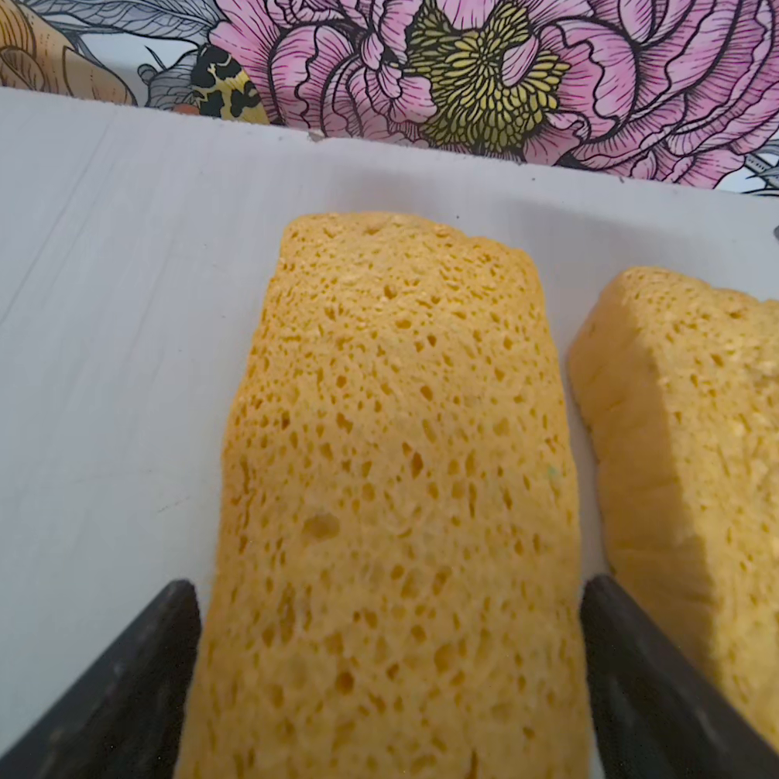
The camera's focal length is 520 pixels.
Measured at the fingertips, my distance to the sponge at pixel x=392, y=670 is 1.5 cm.
